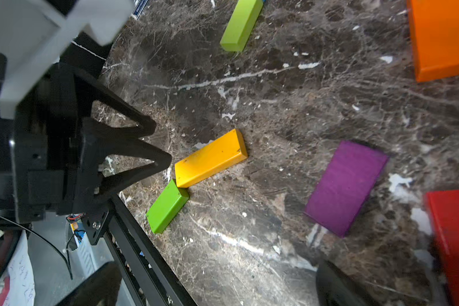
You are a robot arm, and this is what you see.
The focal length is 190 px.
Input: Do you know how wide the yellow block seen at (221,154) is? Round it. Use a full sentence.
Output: A gripper closing on the yellow block seen at (221,154) needs an opening of about 3 cm.
